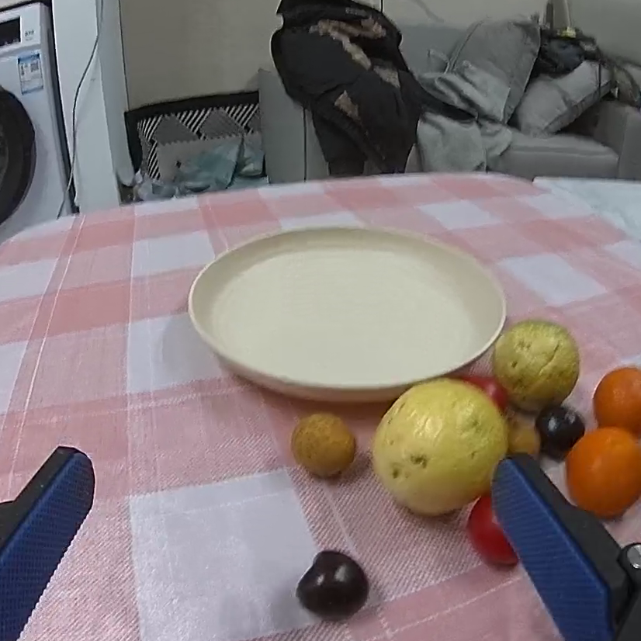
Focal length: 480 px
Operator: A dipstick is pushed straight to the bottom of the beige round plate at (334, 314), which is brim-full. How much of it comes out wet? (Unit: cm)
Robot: 2 centimetres
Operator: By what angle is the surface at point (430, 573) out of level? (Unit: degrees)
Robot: 0 deg
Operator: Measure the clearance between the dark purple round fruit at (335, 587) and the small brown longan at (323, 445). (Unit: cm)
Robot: 5 centimetres
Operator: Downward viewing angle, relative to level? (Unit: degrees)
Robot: 33 deg
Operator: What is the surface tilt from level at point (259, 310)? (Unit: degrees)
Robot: 4 deg
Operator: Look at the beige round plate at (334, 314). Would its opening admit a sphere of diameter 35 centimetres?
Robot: no
